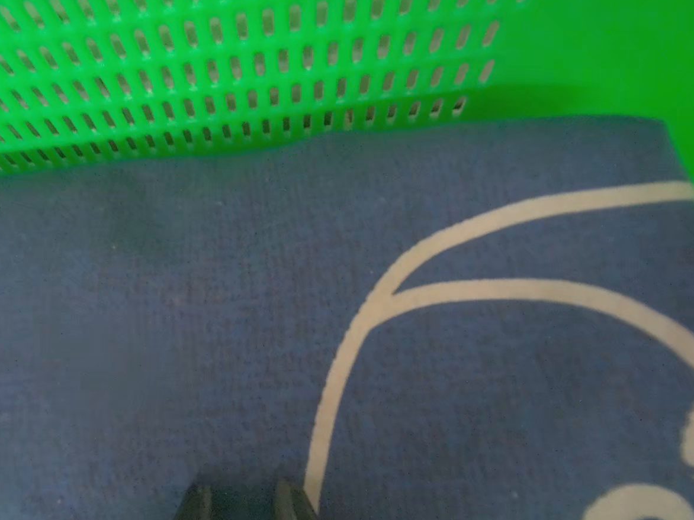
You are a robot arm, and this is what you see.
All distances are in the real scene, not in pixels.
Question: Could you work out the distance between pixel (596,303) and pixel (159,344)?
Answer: 10.2 centimeters

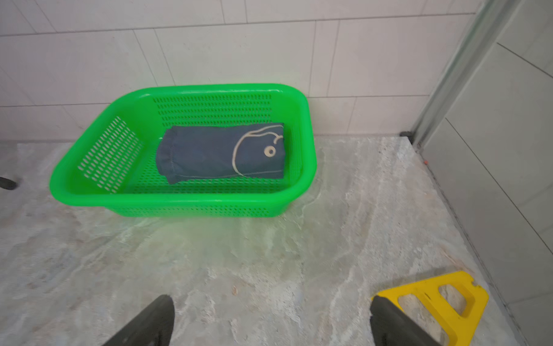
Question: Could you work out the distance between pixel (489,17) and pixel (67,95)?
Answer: 79.4 centimeters

